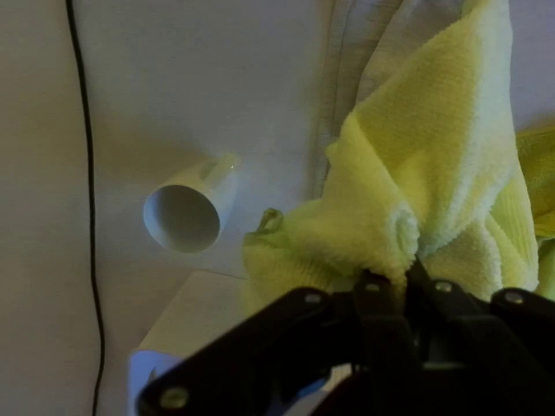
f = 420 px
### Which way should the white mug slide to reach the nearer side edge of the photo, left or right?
left

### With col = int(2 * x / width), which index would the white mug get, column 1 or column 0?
column 0

